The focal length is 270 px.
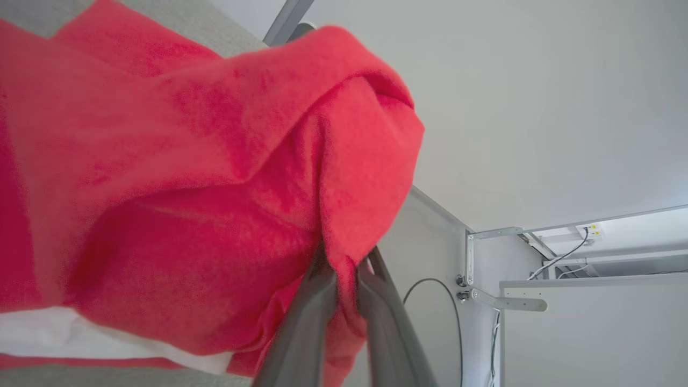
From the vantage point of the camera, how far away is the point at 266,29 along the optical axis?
1.425 ft

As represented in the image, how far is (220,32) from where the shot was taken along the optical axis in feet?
0.795

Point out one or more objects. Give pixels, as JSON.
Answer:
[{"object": "white band", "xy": [81, 334]}, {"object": "garment", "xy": [188, 188]}]

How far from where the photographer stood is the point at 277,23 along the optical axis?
436 millimetres
